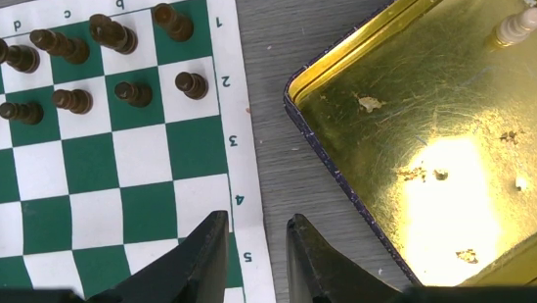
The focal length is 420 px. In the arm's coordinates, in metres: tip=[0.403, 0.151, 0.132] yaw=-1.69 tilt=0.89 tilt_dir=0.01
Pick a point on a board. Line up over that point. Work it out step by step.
Board: pixel (50, 204)
Spot straight below the gripper: (285, 201)
Gap right in the picture ≈ -0.159 m
Gap up in the picture ≈ -0.003 m
Picture right, in the arm's axes = (cos(yaw), sin(yaw)) = (cos(-1.69), sin(-1.69)) = (-0.119, -0.993)
Picture up, in the arm's axes = (-sin(yaw), cos(yaw)) = (0.993, -0.119)
Move = gap right × picture right + gap up × picture up = -0.159 × (-0.119, -0.993) + (-0.003) × (0.993, -0.119) = (0.016, 0.158) m
Target = tip + move = (0.403, 0.151) + (0.016, 0.158) = (0.419, 0.309) m
Length of the move = √(0.016² + 0.158²) = 0.159 m
Lined up to begin with (within 0.02 m)? 0.159 ≥ 0.02, so no
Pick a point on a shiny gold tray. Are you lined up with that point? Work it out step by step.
Shiny gold tray: pixel (497, 146)
Spot straight below the gripper: (285, 201)
Gap right in the picture ≈ 0.122 m
Gap up in the picture ≈ 0.033 m
Picture right, in the arm's axes = (cos(yaw), sin(yaw)) = (cos(-1.69), sin(-1.69)) = (-0.119, -0.993)
Picture up, in the arm's axes = (-sin(yaw), cos(yaw)) = (0.993, -0.119)
Move = gap right × picture right + gap up × picture up = 0.122 × (-0.119, -0.993) + 0.033 × (0.993, -0.119) = (0.018, -0.125) m
Target = tip + move = (0.403, 0.151) + (0.018, -0.125) = (0.421, 0.026) m
Length of the move = √(0.018² + (-0.125)²) = 0.126 m
Lined up (within 0.02 m)? 0.126 ≥ 0.02, so no
